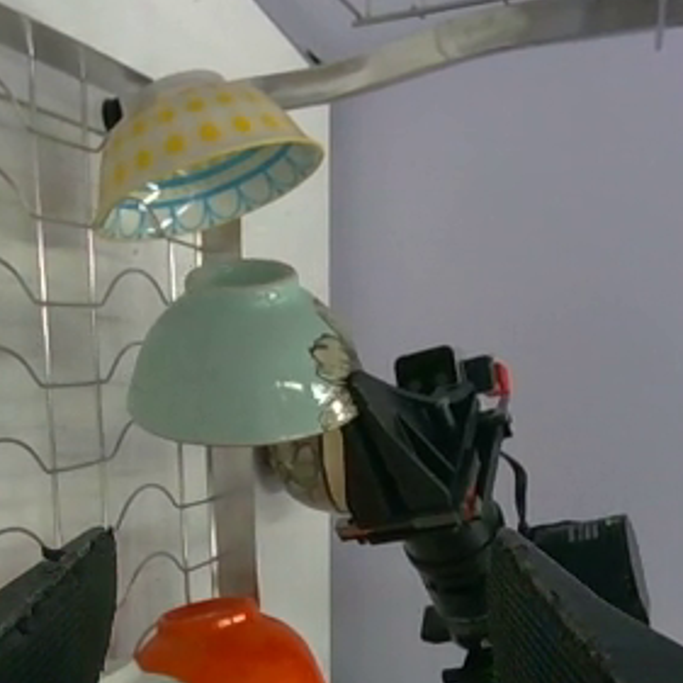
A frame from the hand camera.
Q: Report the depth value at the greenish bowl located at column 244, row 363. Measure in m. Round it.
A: About 0.41 metres.
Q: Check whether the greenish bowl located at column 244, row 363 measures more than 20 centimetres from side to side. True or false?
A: False
